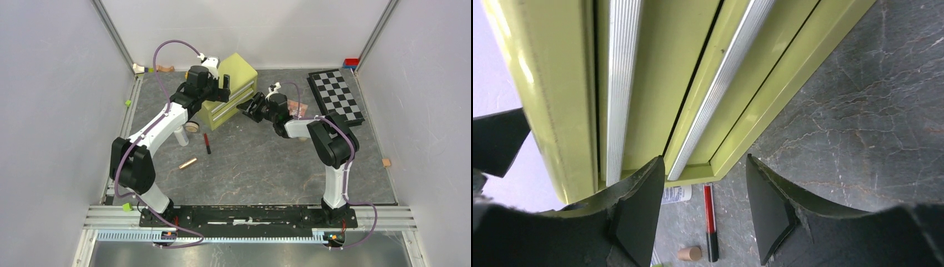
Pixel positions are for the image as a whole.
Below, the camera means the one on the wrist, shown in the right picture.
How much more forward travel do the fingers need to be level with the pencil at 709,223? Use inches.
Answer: approx. 1.2 in
